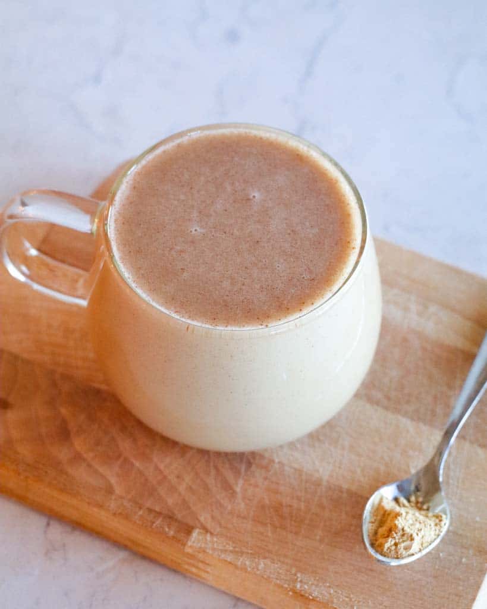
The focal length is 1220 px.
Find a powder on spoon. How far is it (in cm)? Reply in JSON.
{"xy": [404, 527], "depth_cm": 39.4}
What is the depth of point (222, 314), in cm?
35.9
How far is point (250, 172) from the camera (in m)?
0.39
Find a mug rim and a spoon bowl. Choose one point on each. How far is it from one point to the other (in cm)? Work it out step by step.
Mug rim: pixel (257, 129), depth ~ 40.1 cm
Spoon bowl: pixel (405, 490), depth ~ 40.8 cm
Difference across the image ~ 13.0 cm
Depth difference = 40.8 - 40.1 = 0.7 cm
Total distance = sqrt(difference across the image**2 + depth difference**2) = sqrt(13.0**2 + 0.7**2) = 13.0 cm
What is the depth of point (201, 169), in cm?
39.2
